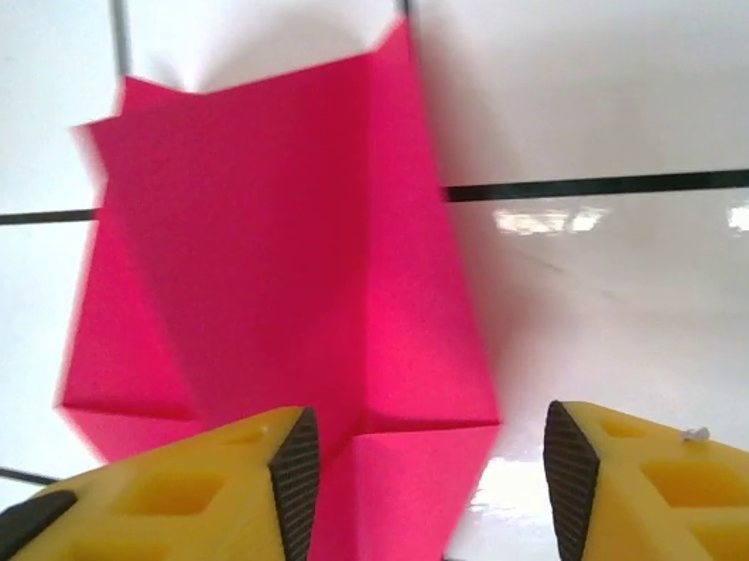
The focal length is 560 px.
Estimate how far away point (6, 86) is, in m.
0.20
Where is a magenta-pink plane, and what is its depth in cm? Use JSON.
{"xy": [279, 293], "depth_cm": 13.3}
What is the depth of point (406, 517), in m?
0.14
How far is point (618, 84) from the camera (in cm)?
12.5
